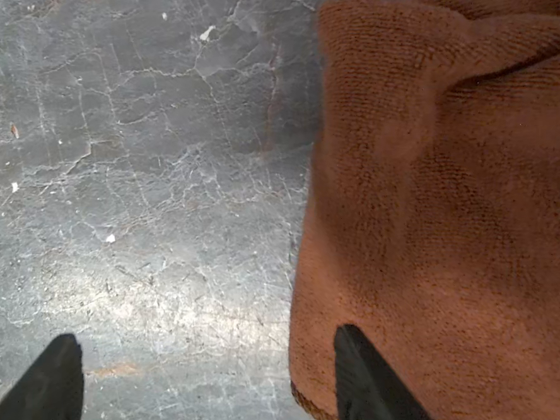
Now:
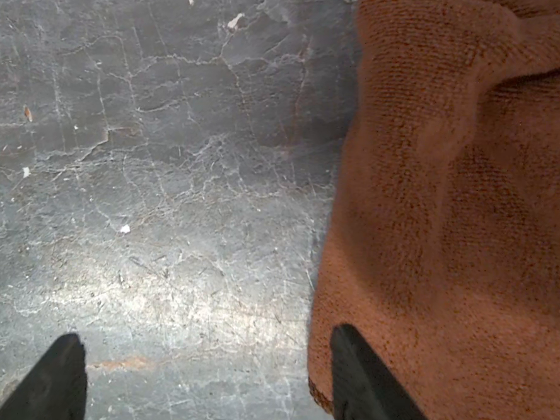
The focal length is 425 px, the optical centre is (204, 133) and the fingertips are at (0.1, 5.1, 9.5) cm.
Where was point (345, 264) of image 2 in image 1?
[317, 265]
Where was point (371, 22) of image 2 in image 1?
[328, 30]
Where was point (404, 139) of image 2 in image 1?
[361, 142]
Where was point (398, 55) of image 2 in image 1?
[353, 61]
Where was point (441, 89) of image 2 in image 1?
[394, 92]
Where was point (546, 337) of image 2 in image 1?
[511, 330]
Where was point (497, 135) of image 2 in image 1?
[455, 135]
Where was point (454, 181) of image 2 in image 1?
[416, 181]
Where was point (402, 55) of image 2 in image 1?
[356, 61]
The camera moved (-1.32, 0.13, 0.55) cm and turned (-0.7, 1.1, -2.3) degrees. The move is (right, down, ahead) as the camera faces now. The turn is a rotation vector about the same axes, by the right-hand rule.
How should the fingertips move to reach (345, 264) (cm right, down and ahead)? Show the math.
In image 1: (317, 265)
Lens distortion: small
With the camera's turn undone = (317, 265) rotated by (0.7, -1.1, 2.3) degrees = (303, 263)
Parallax in x = 303 − 345 = -42 px
Pixels from centre = 303 − 204 = 99 px
Depth = (focal length × move right − pixels from centre × move ahead) / parallax = (425 × (-1.32) − 99 × 0.55) / (-42) = (-561 − 54.45) / (-42) = -615.45 / (-42) = 14.7 cm
Right of the camera ≈ 4.9 cm
Down from the camera ≈ 4.3 cm
From the fingertips = (right, down, depth) − fingertips = (4.9, 4.3, 14.7) − (0.1, 5.1, 9.5) = (4.8, -0.8, 5.2) cm
Between the fingers? no
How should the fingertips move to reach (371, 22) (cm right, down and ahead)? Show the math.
In image 1: (328, 30)
Lens distortion: small
With the camera's turn undone = (328, 30) rotated by (0.7, -1.1, 2.3) degrees = (324, 30)
Parallax in x = 324 − 371 = -47 px
Pixels from centre = 324 − 204 = 120 px
Depth = (focal length × move right − pixels from centre × move ahead) / parallax = (425 × (-1.32) − 120 × 0.55) / (-47) = (-561 − 66) / (-47) = -627 / (-47) = 13.3 cm
Right of the camera ≈ 5.2 cm
Down from the camera ≈ -3.2 cm
From the fingertips = (right, down, depth) − fingertips = (5.2, -3.2, 13.3) − (0.1, 5.1, 9.5) = (5.1, -8.3, 3.8) cm
Between the fingers? no
